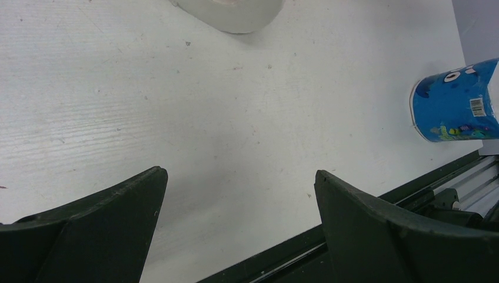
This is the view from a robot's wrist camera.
<question>left or right: which way does the placed blue roll @ (454, 96) go to reach the white roll @ (234, 16)?</question>
<answer>left</answer>
<question>In camera depth, does carrying the white roll @ (234, 16) to the placed blue roll @ (454, 96) take it farther from the lens or closer to the lens?</question>
<answer>farther</answer>
<question>Take the placed blue roll @ (454, 96) as the reference point: in the frame, is the white roll @ (234, 16) up or down from it?</question>
<answer>up</answer>
